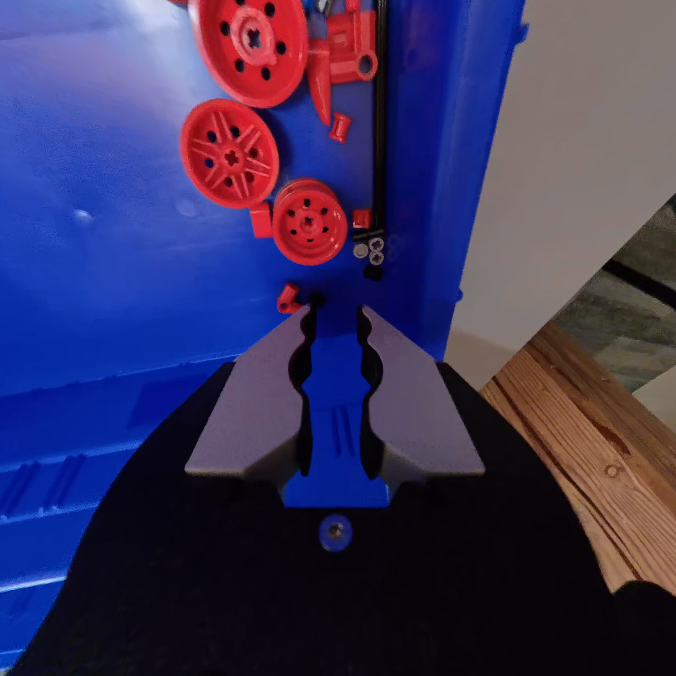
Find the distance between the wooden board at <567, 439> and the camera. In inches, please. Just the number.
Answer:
18.9
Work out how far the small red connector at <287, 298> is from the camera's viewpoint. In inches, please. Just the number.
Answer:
6.0
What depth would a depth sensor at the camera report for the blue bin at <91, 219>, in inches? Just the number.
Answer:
4.8
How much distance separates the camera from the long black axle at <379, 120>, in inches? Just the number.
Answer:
4.3
